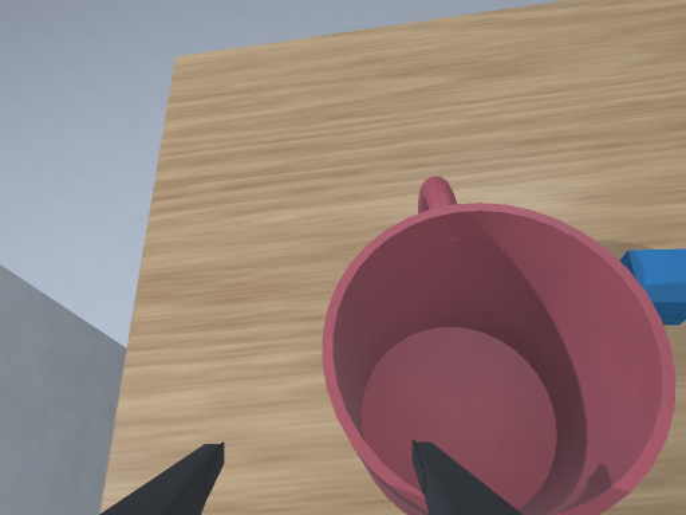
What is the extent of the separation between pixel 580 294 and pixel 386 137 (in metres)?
0.178

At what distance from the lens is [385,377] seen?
22.4cm

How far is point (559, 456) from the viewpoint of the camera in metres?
0.192

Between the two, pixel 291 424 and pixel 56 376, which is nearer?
pixel 291 424

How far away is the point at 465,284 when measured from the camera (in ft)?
0.633

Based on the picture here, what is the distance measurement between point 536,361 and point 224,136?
0.232m

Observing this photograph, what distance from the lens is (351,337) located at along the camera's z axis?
165mm

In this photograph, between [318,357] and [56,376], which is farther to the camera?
[56,376]

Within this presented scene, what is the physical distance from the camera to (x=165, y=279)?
26.9 centimetres

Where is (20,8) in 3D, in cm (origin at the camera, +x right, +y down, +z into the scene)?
(-116.2, -89.6, 174.3)

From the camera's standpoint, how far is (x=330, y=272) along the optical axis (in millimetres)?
259

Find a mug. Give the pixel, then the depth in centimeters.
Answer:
(499, 357), 22.3 centimeters

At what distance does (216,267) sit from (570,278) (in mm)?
183

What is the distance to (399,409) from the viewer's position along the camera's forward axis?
21.6cm

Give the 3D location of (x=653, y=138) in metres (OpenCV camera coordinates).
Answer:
(0.179, -0.068, 0.279)

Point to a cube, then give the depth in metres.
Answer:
(661,280), 0.209 metres

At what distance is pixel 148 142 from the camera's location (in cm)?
132.9

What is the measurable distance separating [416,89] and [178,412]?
0.242 meters

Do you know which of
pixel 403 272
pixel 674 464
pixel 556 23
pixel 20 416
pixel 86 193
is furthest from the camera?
pixel 86 193
